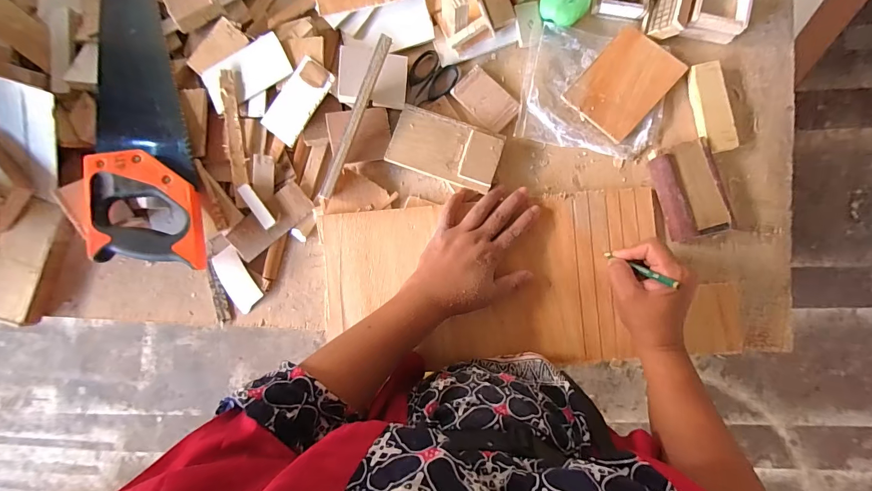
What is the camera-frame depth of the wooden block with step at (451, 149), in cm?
42.7
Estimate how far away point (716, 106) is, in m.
0.412
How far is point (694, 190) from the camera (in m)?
0.404
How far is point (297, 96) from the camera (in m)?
0.420
